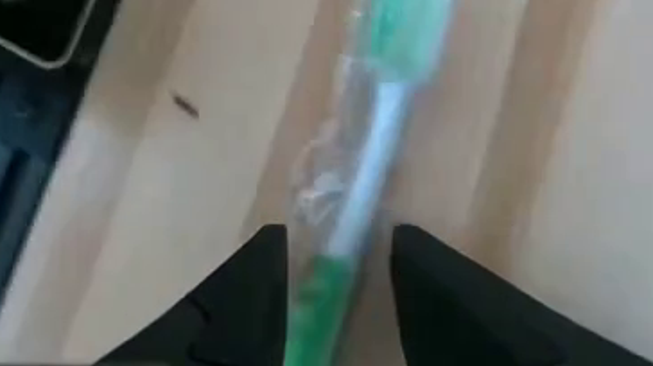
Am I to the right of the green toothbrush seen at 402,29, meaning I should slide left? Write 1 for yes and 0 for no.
0

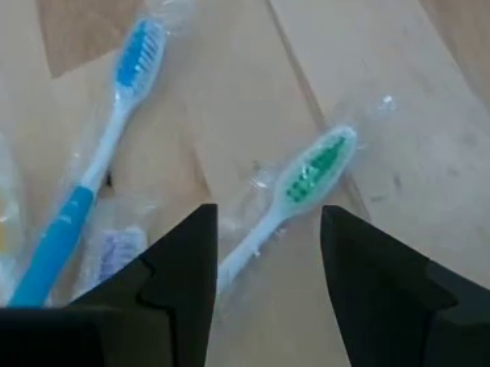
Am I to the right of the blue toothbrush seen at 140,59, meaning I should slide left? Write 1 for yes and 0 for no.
1

